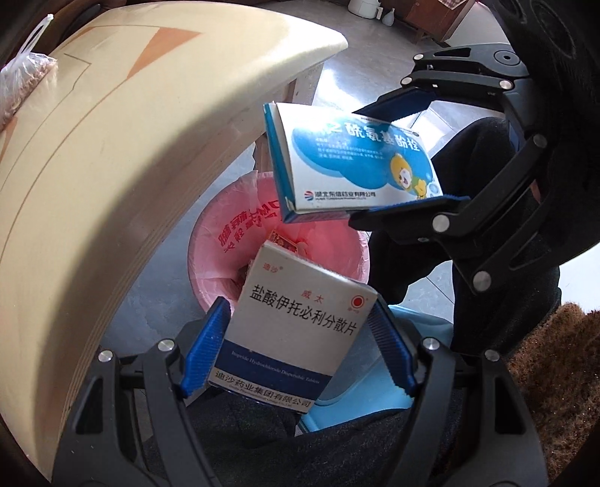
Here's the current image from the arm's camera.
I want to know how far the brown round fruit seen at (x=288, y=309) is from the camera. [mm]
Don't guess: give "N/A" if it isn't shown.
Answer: N/A
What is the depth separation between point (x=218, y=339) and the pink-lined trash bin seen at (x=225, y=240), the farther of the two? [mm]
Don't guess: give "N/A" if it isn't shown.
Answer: 304
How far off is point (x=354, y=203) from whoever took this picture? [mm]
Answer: 100
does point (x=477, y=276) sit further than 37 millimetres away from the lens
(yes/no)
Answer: Yes
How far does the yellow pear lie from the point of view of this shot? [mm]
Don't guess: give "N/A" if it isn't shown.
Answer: N/A
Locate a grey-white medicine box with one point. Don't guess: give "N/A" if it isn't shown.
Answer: (x=296, y=330)
